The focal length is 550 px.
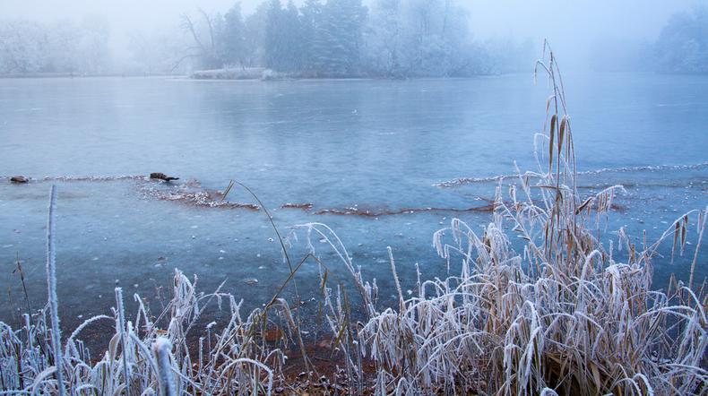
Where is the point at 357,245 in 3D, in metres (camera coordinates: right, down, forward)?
(0.03, 0.43, 4.98)

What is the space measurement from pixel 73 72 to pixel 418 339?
6540 cm

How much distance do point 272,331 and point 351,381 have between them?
1353 millimetres

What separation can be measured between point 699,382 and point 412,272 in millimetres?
2297

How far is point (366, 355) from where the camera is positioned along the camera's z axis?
310 cm

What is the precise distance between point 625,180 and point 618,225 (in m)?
2.47

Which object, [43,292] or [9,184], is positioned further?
[9,184]

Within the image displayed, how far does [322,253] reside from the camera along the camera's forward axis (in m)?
4.76

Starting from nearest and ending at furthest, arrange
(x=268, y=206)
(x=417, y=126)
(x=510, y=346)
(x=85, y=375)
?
(x=510, y=346), (x=85, y=375), (x=268, y=206), (x=417, y=126)

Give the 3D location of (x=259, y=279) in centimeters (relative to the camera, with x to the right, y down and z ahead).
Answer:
(-72, 63, 421)

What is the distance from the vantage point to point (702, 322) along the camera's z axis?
7.79 ft

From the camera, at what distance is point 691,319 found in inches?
79.1

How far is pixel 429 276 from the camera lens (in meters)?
4.22

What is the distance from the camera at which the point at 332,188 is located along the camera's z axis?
718 cm

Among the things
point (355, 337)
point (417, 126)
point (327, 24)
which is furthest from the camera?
point (327, 24)

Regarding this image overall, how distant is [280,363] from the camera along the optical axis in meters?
2.46

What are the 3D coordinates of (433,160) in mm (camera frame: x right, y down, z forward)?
(1322, -620, 9180)

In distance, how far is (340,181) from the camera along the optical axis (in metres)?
7.60

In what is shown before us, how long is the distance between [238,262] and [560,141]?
3097 mm

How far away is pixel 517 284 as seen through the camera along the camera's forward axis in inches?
83.6

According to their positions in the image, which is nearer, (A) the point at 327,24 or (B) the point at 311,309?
(B) the point at 311,309

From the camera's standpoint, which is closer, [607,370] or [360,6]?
[607,370]

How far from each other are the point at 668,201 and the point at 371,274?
411cm
